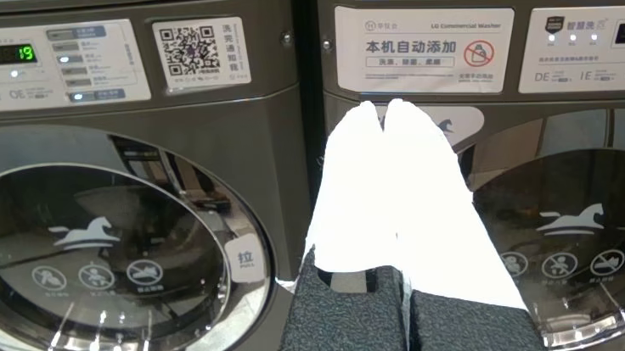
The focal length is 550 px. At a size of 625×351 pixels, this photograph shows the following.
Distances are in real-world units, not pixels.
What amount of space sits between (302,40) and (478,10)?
0.715 ft

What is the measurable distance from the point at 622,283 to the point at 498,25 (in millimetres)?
523

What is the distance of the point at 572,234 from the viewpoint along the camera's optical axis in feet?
2.594

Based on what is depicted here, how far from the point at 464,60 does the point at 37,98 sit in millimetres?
500

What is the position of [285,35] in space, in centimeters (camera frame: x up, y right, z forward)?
(16.8, -3.2, 65.3)

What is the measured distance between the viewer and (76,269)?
877mm

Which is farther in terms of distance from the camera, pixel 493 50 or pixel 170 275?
pixel 170 275

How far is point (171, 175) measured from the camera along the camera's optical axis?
29.75 inches

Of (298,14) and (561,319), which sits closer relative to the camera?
(298,14)

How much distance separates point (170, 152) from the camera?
28.70 inches

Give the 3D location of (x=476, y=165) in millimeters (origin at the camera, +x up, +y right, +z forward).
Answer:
(13, 211, 705)

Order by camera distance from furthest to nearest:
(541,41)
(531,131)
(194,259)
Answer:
(194,259) → (531,131) → (541,41)

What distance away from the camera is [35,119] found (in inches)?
26.90

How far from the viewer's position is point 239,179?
76.4 cm

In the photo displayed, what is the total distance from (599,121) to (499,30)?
189 mm

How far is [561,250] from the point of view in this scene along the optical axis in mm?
810

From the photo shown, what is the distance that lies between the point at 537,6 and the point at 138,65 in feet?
1.466

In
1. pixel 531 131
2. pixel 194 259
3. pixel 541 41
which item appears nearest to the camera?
pixel 541 41

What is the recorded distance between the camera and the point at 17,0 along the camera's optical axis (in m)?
0.584

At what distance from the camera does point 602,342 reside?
90.8 cm

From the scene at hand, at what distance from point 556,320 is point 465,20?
568 millimetres

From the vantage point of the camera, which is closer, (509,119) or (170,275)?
(509,119)

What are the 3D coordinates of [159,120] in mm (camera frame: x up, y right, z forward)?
(69, -191, 694)
